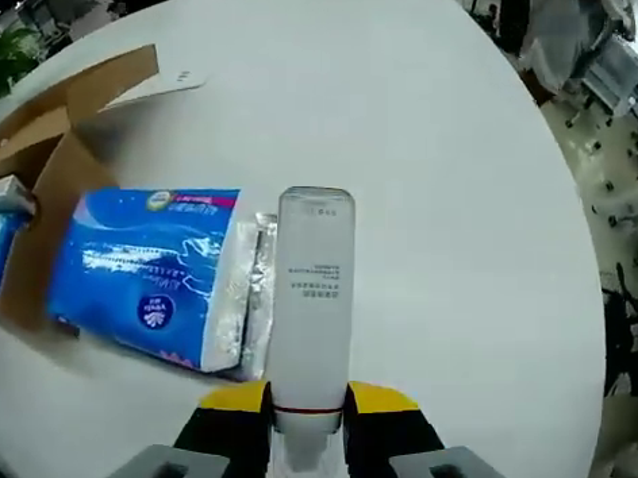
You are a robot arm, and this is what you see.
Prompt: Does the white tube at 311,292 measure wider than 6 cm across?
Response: no

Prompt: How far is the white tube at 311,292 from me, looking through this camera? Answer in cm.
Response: 9.8

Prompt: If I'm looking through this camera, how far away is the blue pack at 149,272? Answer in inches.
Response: 5.0

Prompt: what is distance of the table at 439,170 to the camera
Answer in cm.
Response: 21.5

